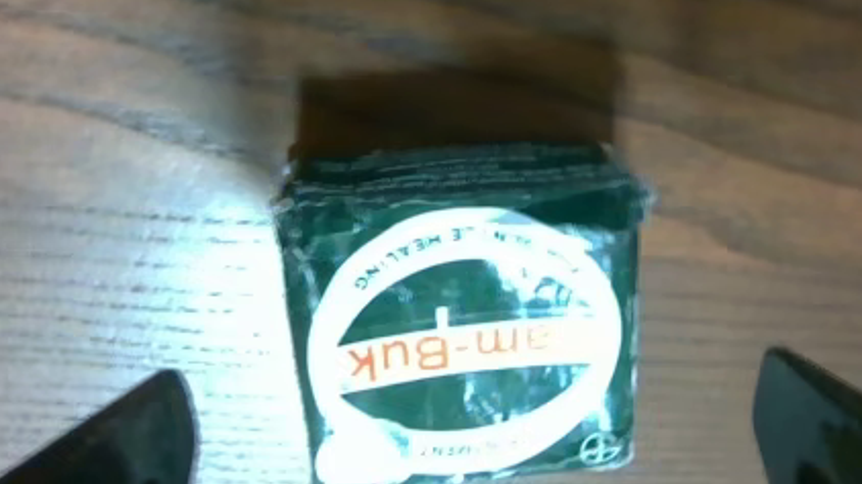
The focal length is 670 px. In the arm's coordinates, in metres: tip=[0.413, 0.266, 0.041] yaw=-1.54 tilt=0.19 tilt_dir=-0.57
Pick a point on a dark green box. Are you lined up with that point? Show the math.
Dark green box: pixel (458, 246)
Going straight down, the gripper lands at: (448, 363)
Offset right in the image ≈ 0.002 m
Offset up in the image ≈ 0.020 m
Image right, in the arm's axes = (cos(yaw), sin(yaw)) = (cos(-1.54), sin(-1.54)) = (0.031, -1.000)
Image up, in the arm's axes = (-sin(yaw), cos(yaw)) = (1.000, 0.031)
Move = offset right × image right + offset up × image up = 0.002 × (0.031, -1.000) + 0.020 × (1.000, 0.031) = (0.020, -0.001) m
Target = tip + move = (0.413, 0.266) + (0.020, -0.001) = (0.433, 0.265) m
Length of the move = √(0.020² + (-0.001)²) = 0.02002 m
Lined up (within 0.02 m)? 0.02002 ≥ 0.02, so no
